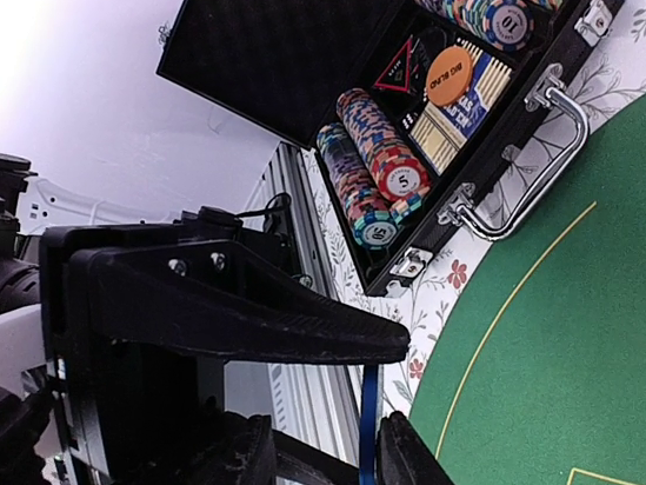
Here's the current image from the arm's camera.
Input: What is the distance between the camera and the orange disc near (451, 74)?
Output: 264 mm.
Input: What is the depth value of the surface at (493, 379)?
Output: 220 mm.
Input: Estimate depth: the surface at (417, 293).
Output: 302 mm.
